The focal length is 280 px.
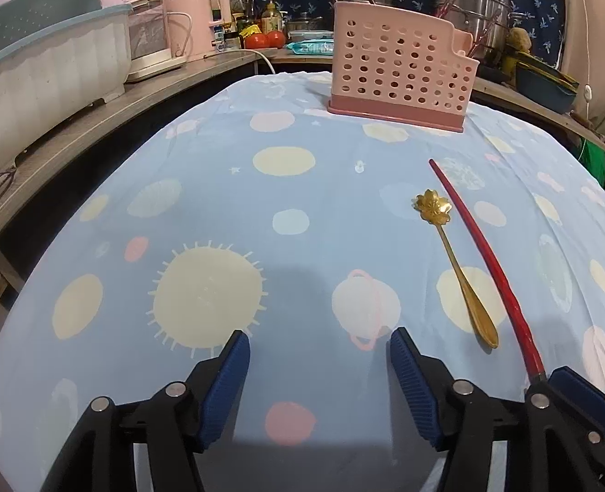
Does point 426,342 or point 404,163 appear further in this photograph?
point 404,163

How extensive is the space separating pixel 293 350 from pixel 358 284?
0.049 m

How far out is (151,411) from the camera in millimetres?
62

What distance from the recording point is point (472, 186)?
0.208 m

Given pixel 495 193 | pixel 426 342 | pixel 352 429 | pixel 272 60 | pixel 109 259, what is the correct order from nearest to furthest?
pixel 352 429
pixel 426 342
pixel 109 259
pixel 495 193
pixel 272 60

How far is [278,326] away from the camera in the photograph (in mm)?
128

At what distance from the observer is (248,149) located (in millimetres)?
246

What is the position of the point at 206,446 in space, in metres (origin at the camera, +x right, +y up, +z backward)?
(-0.028, -0.055, -0.060)

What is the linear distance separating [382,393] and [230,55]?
0.758 m

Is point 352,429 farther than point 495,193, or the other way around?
point 495,193

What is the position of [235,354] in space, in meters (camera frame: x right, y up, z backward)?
(-0.026, -0.041, -0.100)

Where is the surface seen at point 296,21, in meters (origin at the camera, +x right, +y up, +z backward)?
(-0.041, 0.954, -0.908)

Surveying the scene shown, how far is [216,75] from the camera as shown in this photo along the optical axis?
0.454 m

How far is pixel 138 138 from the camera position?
33.7 cm

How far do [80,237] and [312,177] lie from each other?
19.9 centimetres

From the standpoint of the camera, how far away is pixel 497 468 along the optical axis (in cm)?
6.9

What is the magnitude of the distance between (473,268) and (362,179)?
10.7 cm

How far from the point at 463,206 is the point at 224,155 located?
0.206 metres

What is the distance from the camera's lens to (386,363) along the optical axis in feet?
0.369

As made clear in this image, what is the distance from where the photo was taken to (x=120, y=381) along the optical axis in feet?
0.339

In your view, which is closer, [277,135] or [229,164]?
[229,164]

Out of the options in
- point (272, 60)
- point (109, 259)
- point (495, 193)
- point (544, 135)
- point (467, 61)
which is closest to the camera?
point (109, 259)

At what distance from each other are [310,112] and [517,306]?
0.966ft
